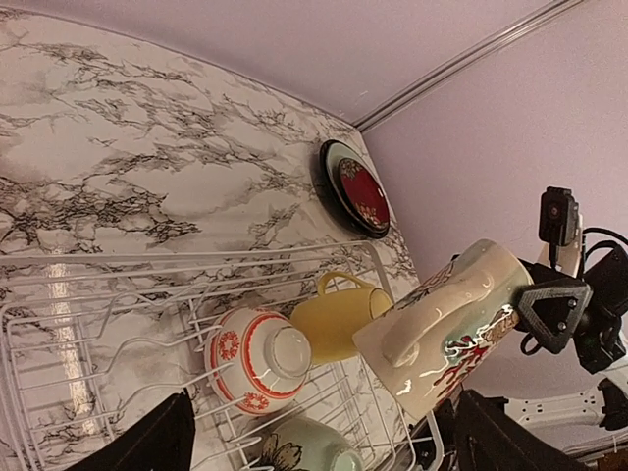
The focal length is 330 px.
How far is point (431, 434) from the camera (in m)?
0.527
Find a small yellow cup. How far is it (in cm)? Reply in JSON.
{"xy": [330, 318], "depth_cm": 33.4}
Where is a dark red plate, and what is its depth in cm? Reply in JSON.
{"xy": [363, 191], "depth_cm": 65.5}
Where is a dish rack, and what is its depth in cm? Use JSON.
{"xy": [105, 334], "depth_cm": 24.0}
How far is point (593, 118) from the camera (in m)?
0.538
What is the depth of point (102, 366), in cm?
22.6
